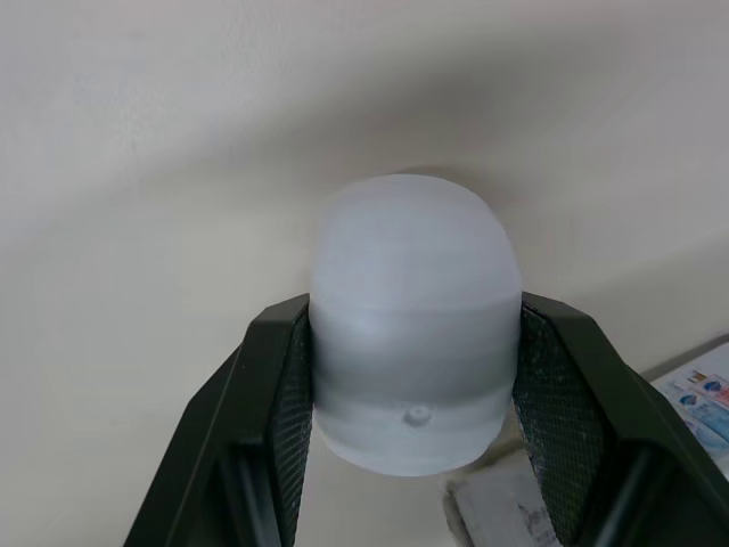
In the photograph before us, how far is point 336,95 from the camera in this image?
10.1 cm

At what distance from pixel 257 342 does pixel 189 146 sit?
0.055 metres

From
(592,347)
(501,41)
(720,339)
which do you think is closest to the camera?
(592,347)

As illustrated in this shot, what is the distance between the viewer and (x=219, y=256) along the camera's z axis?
11.0 cm

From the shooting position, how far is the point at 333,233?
0.277 feet

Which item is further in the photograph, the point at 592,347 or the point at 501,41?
the point at 501,41

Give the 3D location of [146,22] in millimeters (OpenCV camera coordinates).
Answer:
(-47, -53, 93)

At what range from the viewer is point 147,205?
106 millimetres

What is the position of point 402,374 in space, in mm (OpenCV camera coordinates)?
(6, 17, 76)

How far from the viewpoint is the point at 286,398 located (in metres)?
0.067

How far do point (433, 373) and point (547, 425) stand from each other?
21mm

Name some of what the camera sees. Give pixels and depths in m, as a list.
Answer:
- translucent white domed lid (411, 341): 0.074 m
- printed soap pack (702, 389): 0.136 m

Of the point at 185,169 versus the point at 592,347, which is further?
the point at 185,169

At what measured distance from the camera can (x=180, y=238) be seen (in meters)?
0.108

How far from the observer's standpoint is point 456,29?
9.9 cm

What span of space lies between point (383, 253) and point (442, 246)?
0.034 feet

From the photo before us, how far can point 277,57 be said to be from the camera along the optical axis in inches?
3.83

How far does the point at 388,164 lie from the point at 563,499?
7.8 cm
